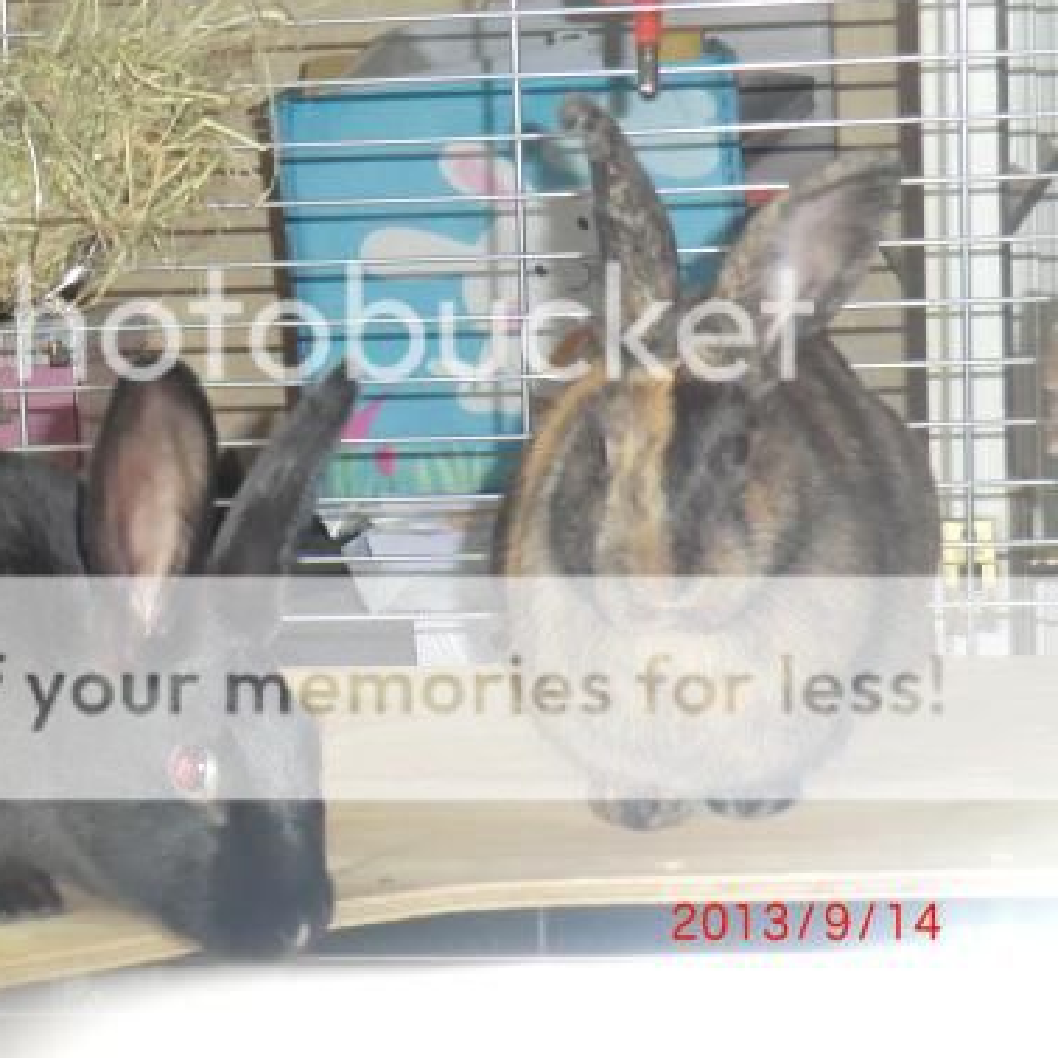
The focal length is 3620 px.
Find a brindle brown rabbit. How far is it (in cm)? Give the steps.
Position in the image: (720, 496)
Endpoints: (681, 815), (759, 211)
Size in the image = √((759 − 681)² + (815 − 211)²) = 609 px
Actual size ≈ 26.1 cm
Distance = focal length × actual size ÷ size in the image = 3620 × 26.1 ÷ 609 = 155.1 cm
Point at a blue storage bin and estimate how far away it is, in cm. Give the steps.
Position in the image: (460, 250)
Endpoints: (326, 480), (717, 60)
Size in the image = √((717 − 326)² + (480 − 60)²) = 574 px
Actual size ≈ 35.2 cm
Distance = focal length × actual size ÷ size in the image = 3620 × 35.2 ÷ 574 = 222.0 cm
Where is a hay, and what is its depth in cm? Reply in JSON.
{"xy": [76, 138], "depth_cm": 174.9}
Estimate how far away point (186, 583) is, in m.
1.518
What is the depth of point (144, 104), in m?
1.766
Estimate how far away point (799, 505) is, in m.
1.547
